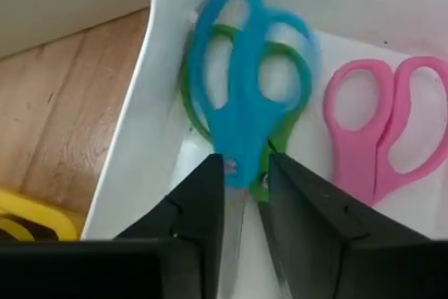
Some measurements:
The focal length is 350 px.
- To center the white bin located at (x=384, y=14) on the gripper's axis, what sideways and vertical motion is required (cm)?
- Move 5.5 cm to the right and 4.3 cm up.
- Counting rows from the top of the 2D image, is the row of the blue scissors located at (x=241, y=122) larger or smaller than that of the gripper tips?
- The row number is smaller for the blue scissors located at (x=241, y=122).
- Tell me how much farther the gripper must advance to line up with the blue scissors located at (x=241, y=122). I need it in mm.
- Close to 40 mm.
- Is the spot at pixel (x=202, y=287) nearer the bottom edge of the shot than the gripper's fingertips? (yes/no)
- Yes.
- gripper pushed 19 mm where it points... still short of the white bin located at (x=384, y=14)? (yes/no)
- Yes.
